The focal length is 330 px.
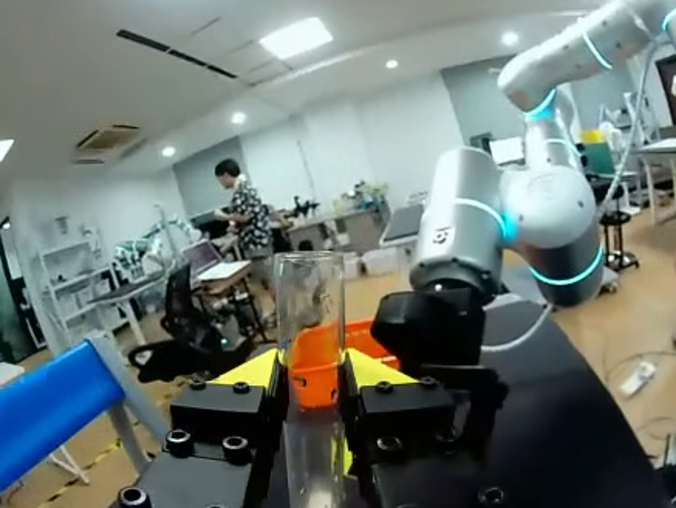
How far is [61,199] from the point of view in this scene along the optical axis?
3.432 metres

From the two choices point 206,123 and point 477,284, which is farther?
point 206,123

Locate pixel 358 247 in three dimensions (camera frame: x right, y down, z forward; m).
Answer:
(0.248, -0.083, 4.032)

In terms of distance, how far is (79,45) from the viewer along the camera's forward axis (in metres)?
1.384

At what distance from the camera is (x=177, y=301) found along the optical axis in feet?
5.060

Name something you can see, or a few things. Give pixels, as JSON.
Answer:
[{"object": "tube", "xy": [311, 460]}]

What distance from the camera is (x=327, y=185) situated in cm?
524.9

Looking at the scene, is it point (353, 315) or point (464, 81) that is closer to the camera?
point (353, 315)

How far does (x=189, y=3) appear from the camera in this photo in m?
1.580

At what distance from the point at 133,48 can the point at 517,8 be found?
4.037m

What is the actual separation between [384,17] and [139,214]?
4872mm

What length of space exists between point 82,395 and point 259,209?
8.889 ft

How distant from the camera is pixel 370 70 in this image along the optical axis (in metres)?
3.980

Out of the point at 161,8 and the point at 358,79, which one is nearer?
the point at 161,8

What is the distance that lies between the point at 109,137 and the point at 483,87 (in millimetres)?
5532

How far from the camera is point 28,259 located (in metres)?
2.907

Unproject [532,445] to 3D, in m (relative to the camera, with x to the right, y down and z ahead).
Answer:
(0.242, 0.236, 0.299)

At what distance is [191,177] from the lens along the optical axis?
5773mm
